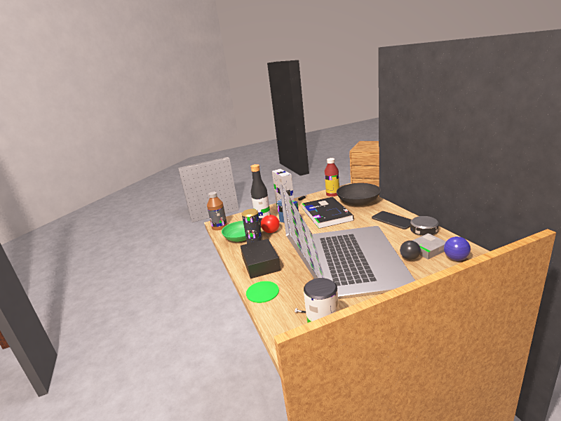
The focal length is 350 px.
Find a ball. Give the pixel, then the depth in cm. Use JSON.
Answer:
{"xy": [410, 250], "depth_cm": 97.7}

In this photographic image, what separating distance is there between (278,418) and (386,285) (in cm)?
83.6

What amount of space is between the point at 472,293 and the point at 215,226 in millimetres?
876

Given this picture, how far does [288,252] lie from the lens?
3.706 feet

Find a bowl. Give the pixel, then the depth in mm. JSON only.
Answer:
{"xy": [234, 231], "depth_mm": 1290}

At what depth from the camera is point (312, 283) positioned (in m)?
0.78

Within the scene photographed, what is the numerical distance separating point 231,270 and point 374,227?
1.629 ft

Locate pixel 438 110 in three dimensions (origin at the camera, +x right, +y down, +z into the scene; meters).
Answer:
(0.561, -0.355, 1.250)

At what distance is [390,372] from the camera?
768mm

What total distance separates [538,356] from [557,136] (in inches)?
27.65

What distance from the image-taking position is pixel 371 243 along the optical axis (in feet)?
3.60

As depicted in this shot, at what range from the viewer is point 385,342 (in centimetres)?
72.6

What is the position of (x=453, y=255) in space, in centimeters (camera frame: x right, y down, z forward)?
(46.8, 12.1, 95.3)

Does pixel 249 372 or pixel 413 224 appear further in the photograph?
pixel 249 372

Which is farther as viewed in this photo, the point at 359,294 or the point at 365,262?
the point at 365,262

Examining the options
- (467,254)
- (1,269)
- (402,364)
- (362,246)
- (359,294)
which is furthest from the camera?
(1,269)

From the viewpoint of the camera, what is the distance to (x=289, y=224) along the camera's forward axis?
0.87 metres

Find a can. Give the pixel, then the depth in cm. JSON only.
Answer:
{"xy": [320, 298], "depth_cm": 73.7}

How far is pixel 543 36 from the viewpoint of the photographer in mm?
882

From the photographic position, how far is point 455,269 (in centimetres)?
74.4
